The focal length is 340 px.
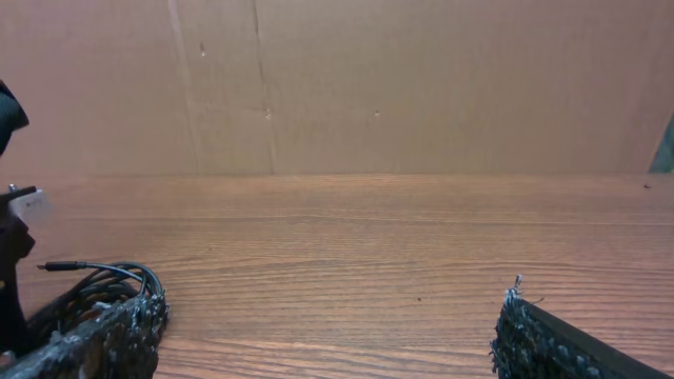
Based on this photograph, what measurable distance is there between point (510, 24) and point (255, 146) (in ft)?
1.52

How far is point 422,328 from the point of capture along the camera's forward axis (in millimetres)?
311

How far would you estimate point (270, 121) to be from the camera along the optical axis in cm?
61.1

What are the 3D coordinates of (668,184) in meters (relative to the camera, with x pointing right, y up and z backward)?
(0.535, 0.005, -0.542)

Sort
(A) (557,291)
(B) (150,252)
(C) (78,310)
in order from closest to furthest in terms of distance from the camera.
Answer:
(C) (78,310)
(A) (557,291)
(B) (150,252)

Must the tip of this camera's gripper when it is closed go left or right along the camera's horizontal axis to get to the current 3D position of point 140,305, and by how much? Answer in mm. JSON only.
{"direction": "left", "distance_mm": 47}

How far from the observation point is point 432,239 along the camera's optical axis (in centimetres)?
43.6

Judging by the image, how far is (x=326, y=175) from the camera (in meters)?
0.64

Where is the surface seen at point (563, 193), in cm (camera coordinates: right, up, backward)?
(36.1, -0.8, -53.2)

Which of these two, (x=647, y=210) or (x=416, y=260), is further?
(x=647, y=210)

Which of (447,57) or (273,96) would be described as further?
(273,96)

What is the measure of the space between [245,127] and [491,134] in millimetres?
432

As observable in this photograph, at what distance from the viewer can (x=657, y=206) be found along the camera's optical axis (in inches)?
19.03

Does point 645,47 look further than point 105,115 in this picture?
No

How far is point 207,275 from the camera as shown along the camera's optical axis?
0.39m

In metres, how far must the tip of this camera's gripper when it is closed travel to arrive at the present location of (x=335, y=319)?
0.25

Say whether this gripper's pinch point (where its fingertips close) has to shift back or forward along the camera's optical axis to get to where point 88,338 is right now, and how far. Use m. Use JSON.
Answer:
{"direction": "back", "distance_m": 0.028}

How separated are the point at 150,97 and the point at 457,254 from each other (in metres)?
0.57

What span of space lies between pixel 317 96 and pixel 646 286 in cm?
49.4

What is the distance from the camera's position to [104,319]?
0.07 m

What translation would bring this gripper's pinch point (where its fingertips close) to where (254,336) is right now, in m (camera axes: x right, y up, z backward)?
(-0.073, -0.102, -0.218)

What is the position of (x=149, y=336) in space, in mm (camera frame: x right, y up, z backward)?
(-48, -38, -87)

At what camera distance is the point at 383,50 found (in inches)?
21.45

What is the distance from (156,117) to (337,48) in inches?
13.92

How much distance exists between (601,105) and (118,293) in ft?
2.38

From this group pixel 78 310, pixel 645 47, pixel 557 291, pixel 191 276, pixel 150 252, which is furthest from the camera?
pixel 645 47

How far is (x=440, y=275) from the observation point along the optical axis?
37.5 cm
